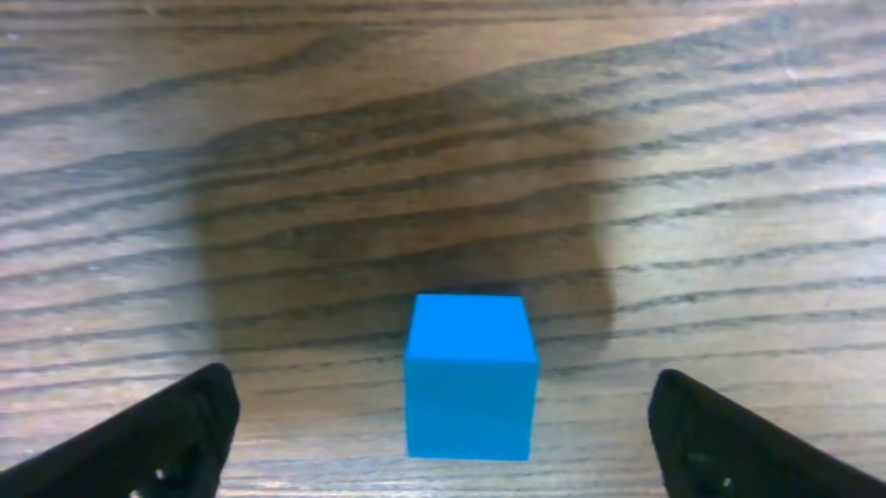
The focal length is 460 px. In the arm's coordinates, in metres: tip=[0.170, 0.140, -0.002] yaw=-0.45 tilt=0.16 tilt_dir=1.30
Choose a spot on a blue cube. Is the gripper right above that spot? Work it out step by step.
Blue cube: pixel (471, 374)
Spot straight below the gripper: (442, 392)
Error right in the picture ≈ 0.006 m
Error up in the picture ≈ 0.014 m
Picture right, in the arm's axes = (cos(yaw), sin(yaw)) = (cos(-0.45), sin(-0.45)) = (0.900, -0.435)
Picture up, in the arm's axes = (-sin(yaw), cos(yaw)) = (0.435, 0.900)
Move = error right × picture right + error up × picture up = 0.006 × (0.900, -0.435) + 0.014 × (0.435, 0.900) = (0.011, 0.010) m
Target = tip + move = (0.170, 0.140) + (0.011, 0.010) = (0.181, 0.150) m
Length of the move = √(0.011² + 0.010²) = 0.015 m
Lined up (within 0.02 m)? 0.015 < 0.02, so yes
